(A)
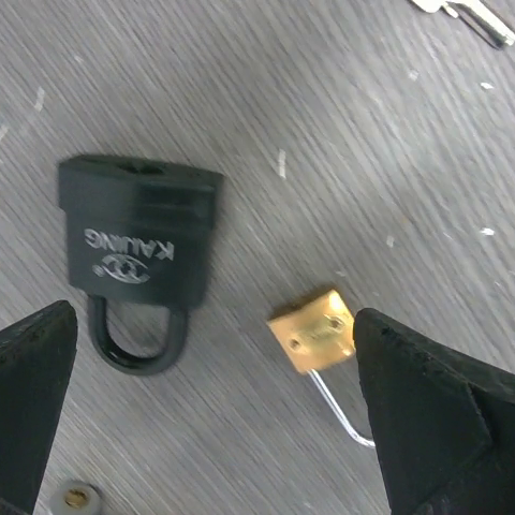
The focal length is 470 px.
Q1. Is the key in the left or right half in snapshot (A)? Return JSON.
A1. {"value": "right"}

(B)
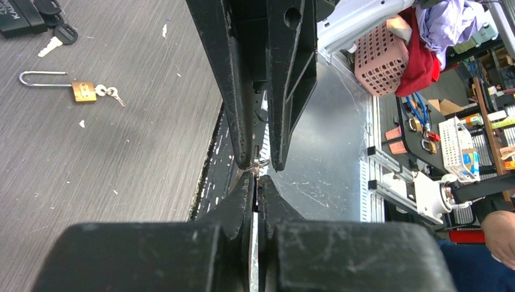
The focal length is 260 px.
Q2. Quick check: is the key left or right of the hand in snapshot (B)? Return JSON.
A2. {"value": "left"}

